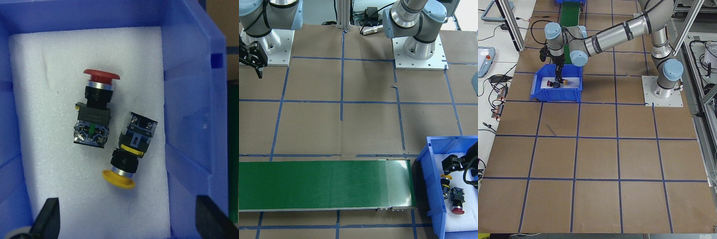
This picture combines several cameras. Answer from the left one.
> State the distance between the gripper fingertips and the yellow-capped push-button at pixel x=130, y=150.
Around 8.1 centimetres
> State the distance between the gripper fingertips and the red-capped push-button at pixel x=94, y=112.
Around 10.5 centimetres
